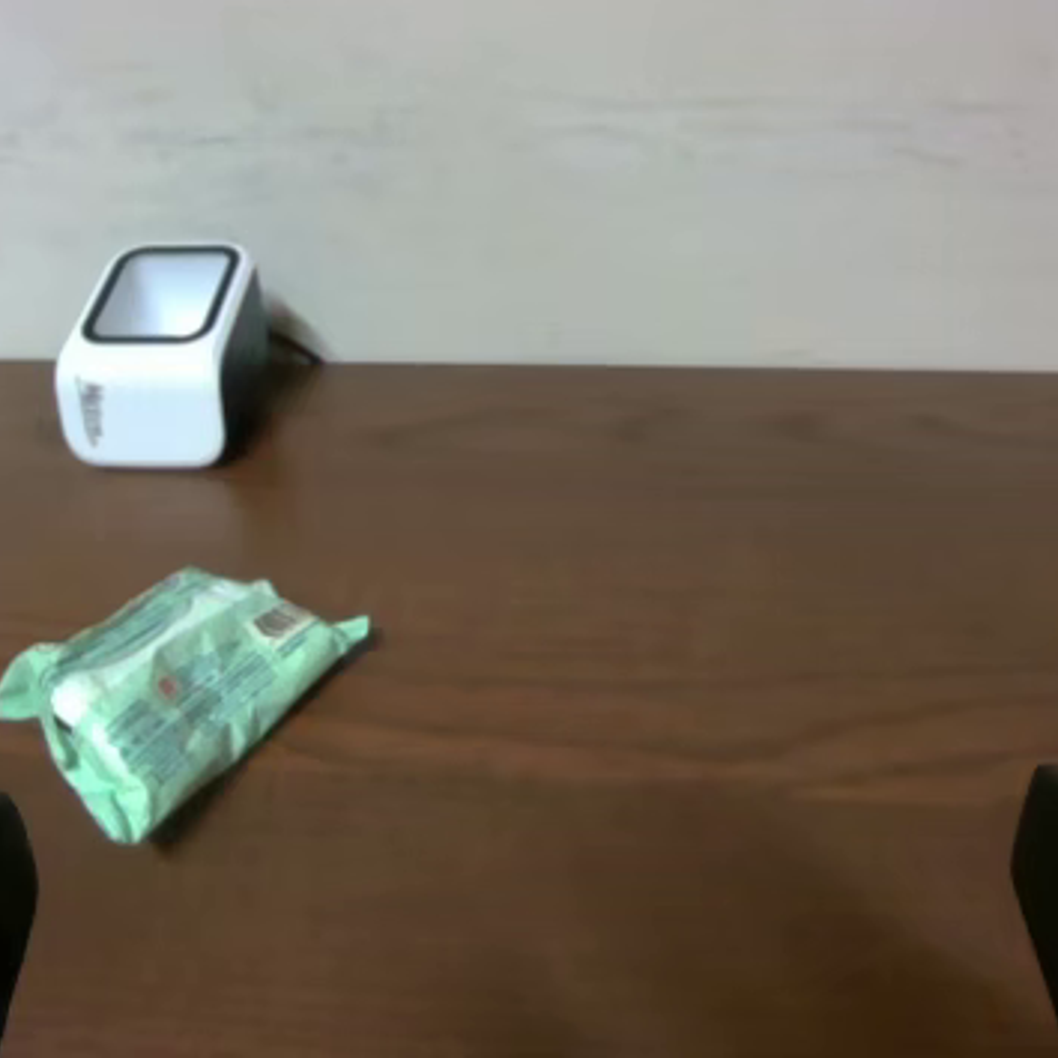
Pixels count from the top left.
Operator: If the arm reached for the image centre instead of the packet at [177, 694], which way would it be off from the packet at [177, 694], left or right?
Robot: right
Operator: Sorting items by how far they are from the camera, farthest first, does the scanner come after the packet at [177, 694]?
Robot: no
